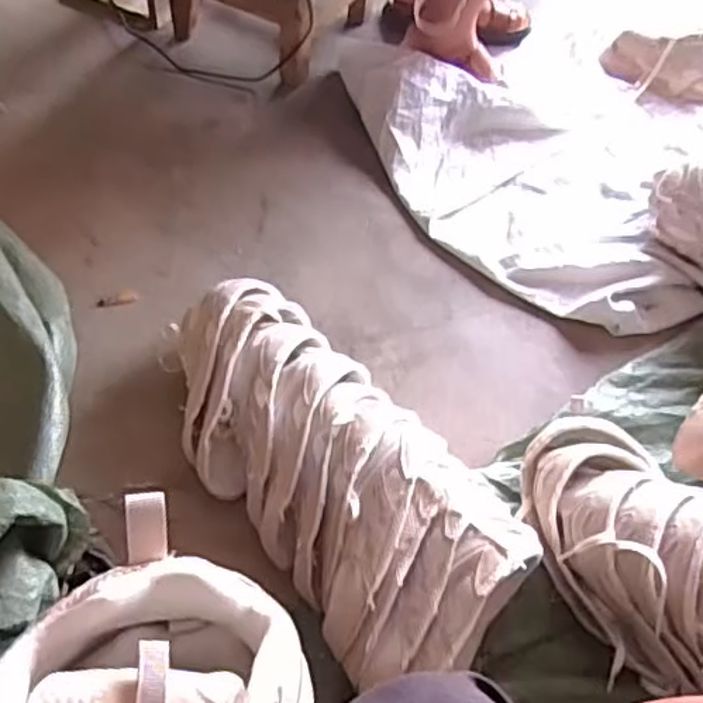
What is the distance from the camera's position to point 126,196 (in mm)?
1136

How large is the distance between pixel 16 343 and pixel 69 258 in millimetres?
252

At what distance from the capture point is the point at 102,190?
3.728 feet

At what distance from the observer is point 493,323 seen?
1.076m

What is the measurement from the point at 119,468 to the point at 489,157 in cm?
74.2

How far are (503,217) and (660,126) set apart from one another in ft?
1.347

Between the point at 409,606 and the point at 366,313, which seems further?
the point at 366,313

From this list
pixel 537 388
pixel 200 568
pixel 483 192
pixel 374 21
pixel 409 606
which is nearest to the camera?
pixel 200 568

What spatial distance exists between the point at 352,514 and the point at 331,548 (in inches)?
1.60

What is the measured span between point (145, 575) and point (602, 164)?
3.722 ft

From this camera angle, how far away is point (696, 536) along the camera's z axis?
0.705 m

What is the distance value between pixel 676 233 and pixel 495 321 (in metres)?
0.296

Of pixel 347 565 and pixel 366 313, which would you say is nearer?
pixel 347 565

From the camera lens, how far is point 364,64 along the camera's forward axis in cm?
126.4

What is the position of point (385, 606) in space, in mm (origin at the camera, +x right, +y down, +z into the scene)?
(30, 228, 707)

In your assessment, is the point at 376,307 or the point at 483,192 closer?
the point at 376,307

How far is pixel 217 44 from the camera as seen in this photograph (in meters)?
1.392

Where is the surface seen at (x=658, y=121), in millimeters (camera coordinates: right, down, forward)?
(533, -398, 1370)

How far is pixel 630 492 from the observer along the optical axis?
761 millimetres

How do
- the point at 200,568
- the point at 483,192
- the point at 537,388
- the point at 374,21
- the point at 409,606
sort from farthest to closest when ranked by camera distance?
the point at 374,21, the point at 483,192, the point at 537,388, the point at 409,606, the point at 200,568

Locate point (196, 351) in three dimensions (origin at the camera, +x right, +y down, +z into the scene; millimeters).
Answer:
(-178, 0, 902)

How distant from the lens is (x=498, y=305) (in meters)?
1.094

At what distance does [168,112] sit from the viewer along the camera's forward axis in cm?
126.0
